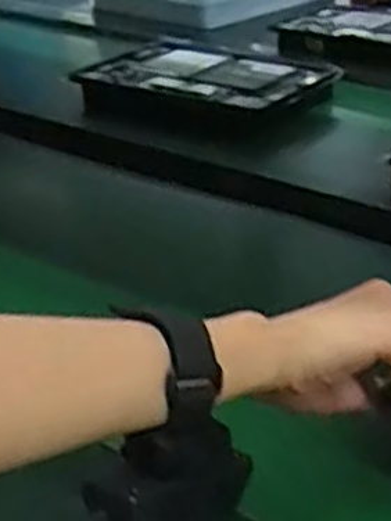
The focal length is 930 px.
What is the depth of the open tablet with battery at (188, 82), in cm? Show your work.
Opposite edges: (71, 72), (327, 95)
Physical size ≈ 29.2 cm
Size in pixels = √((327 - 71)² + (95 - 72)²) = 257 px
Distance = focal length · physical size / size in pixels = 930 · 29.2 / 257 = 105.7 cm
